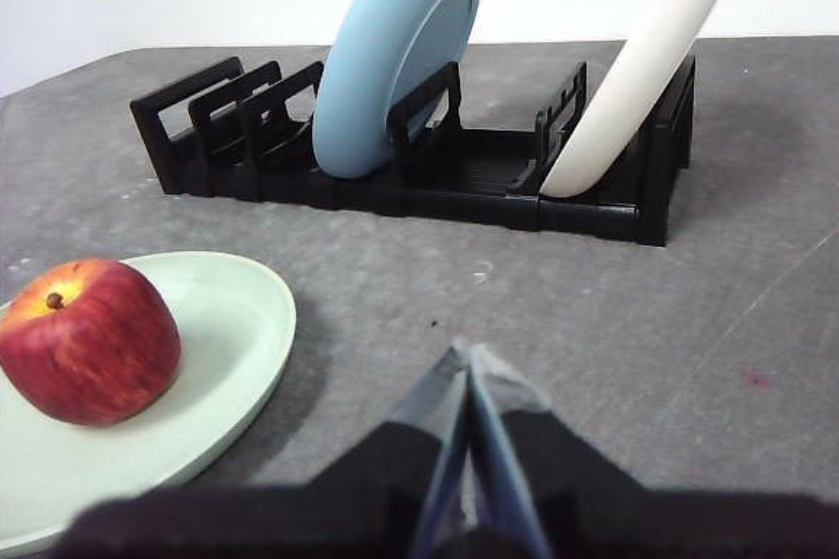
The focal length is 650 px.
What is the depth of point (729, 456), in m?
0.260
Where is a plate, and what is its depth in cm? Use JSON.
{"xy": [231, 305], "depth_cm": 37.4}
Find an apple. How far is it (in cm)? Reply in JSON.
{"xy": [89, 344], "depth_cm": 27.7}
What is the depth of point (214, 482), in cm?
28.0
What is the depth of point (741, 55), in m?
0.648
